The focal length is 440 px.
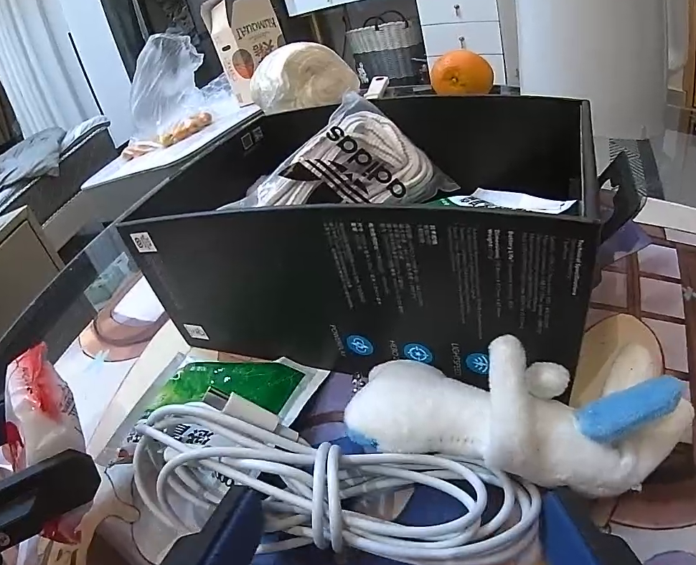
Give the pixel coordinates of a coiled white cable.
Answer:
(337, 480)

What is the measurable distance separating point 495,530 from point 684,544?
61 millimetres

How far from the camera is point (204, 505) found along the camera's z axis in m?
0.123

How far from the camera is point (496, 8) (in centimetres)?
152.3

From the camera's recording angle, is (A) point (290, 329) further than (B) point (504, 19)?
No

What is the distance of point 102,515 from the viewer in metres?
0.143

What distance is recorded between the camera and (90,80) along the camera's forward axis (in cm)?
271.0

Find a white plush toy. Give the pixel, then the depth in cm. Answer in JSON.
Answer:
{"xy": [509, 423], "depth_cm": 10.3}

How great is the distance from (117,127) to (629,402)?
11.900 feet

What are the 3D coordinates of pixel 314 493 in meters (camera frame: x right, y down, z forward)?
(-0.010, 0.054, 0.104)

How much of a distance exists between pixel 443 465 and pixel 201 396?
0.335ft

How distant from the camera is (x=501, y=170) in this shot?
0.206 m

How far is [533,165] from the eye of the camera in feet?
0.644

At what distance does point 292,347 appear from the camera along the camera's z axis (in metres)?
0.175

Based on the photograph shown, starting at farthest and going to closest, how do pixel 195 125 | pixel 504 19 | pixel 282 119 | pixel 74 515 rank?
pixel 504 19
pixel 195 125
pixel 282 119
pixel 74 515

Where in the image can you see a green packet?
[237,387]

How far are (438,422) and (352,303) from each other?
1.89 inches

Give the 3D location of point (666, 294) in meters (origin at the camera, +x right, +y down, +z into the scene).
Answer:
(0.141, -0.002, 0.162)

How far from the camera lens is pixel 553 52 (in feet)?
1.025

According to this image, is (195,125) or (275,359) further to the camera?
(195,125)
